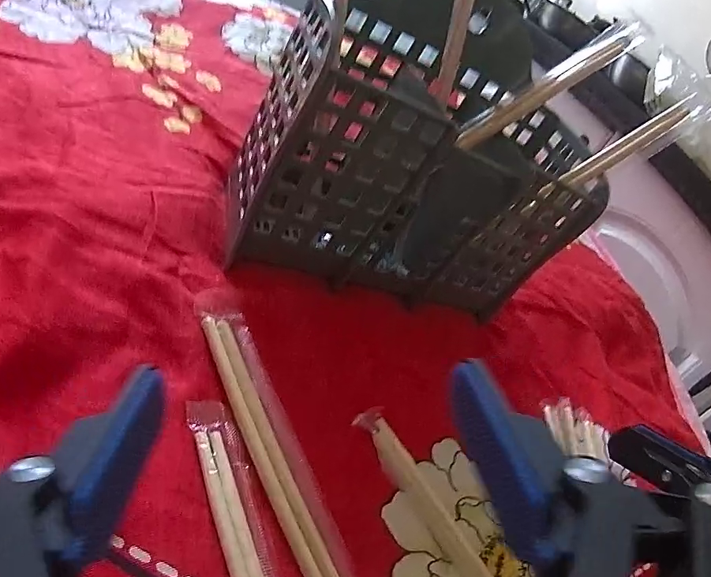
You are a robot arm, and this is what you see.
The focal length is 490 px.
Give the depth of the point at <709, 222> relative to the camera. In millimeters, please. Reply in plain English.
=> Relative to the camera, the point at <709, 222> sits at a depth of 492 millimeters.
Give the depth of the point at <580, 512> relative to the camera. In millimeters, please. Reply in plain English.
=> Relative to the camera, the point at <580, 512> sits at a depth of 68 millimeters.
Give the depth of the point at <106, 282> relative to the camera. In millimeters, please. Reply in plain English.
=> Relative to the camera, the point at <106, 282> sits at a depth of 171 millimeters.
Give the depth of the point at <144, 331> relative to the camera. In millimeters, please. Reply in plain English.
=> Relative to the camera, the point at <144, 331> sits at a depth of 170 millimeters.
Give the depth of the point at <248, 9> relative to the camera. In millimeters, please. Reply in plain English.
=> Relative to the camera, the point at <248, 9> sits at a depth of 420 millimeters.
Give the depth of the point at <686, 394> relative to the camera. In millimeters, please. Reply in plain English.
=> Relative to the camera, the point at <686, 394> sits at a depth of 453 millimeters.
